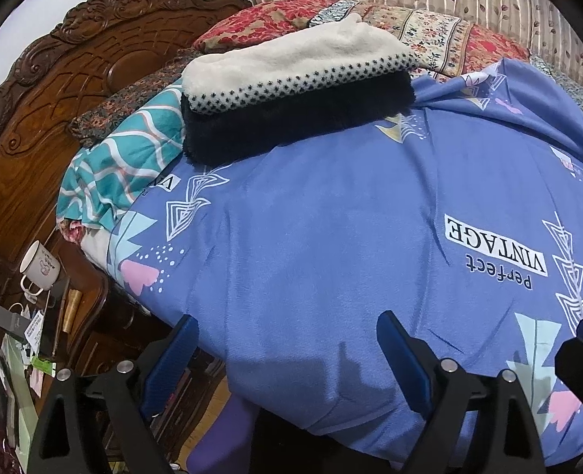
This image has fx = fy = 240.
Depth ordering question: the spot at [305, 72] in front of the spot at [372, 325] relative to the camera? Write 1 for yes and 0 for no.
0
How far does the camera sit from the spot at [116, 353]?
33.1 cm
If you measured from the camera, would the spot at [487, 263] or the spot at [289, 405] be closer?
the spot at [289, 405]
